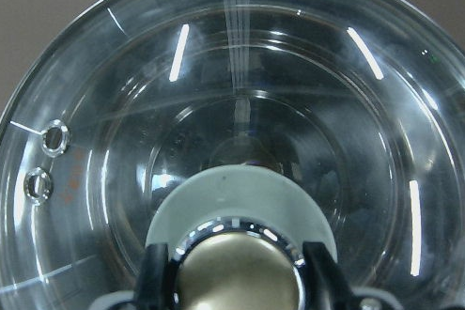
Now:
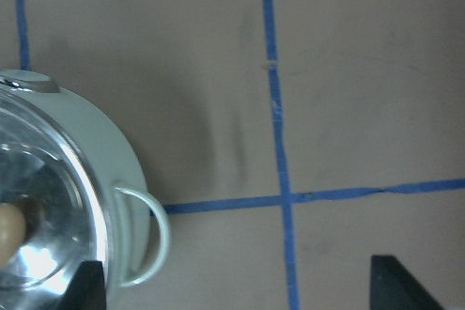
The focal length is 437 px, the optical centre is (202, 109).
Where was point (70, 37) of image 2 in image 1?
out of view
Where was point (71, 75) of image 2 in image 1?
hidden
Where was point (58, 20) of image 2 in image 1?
out of view
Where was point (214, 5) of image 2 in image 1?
out of view
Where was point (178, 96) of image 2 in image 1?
[453, 36]
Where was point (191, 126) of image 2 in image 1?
out of view
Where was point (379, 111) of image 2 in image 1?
out of view
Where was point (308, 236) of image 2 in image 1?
out of view
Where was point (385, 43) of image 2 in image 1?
out of view
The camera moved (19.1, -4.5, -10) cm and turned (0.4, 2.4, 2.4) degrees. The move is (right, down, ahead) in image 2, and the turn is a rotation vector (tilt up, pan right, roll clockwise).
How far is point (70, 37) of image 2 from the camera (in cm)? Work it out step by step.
Match in image 1: out of view, so can't triangulate
Depth: about 43.2 cm
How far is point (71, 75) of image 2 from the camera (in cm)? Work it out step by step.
Match in image 1: hidden, so can't triangulate
Depth: about 43.3 cm
